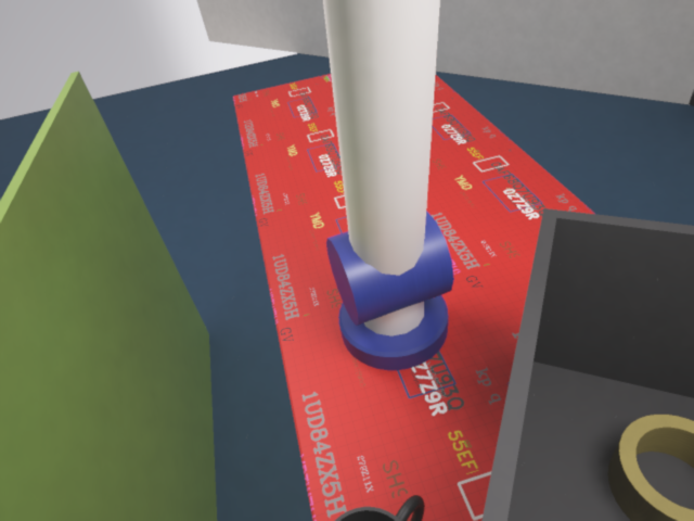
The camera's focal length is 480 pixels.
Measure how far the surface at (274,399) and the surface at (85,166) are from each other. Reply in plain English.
Around 94.9 centimeters.
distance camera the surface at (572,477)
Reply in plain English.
Approximately 48.2 centimeters.
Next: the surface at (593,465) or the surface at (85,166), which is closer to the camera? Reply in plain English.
The surface at (593,465), I think.
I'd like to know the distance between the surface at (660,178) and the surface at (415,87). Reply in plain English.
About 240.5 centimeters apart.
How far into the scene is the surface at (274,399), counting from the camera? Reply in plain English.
The surface at (274,399) sits about 165.4 centimeters away.
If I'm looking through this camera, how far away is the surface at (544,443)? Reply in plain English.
51.1 centimeters from the camera.
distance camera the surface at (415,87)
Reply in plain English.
That's 36.5 centimeters.
